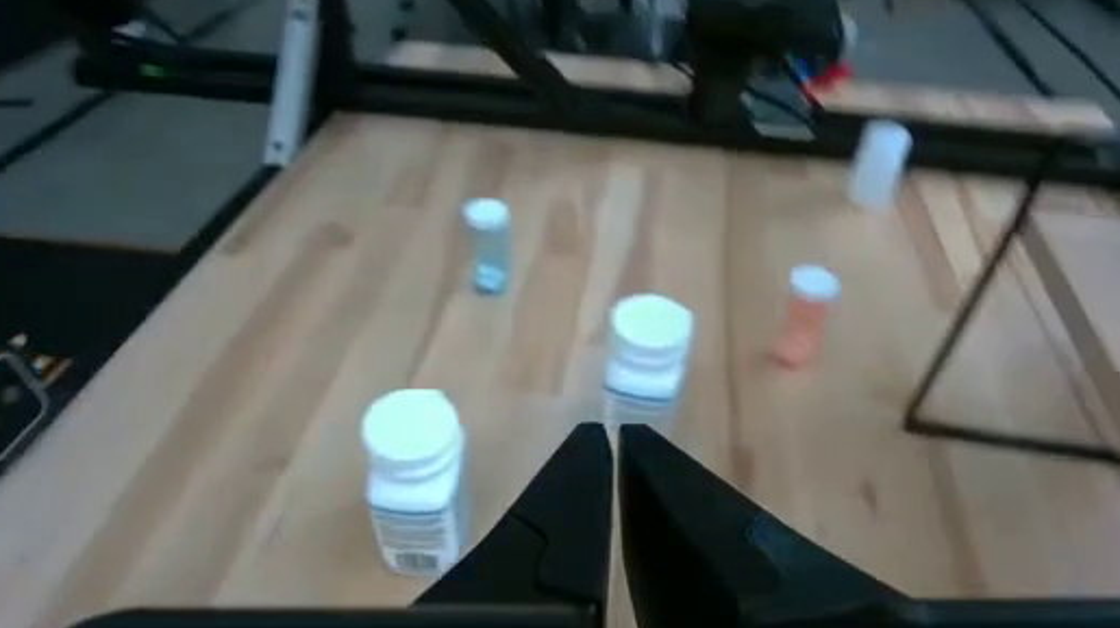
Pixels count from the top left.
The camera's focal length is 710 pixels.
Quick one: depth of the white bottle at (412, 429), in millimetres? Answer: 289 mm
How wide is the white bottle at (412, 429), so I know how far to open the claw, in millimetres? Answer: 38 mm
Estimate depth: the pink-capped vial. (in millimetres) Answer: 406 mm
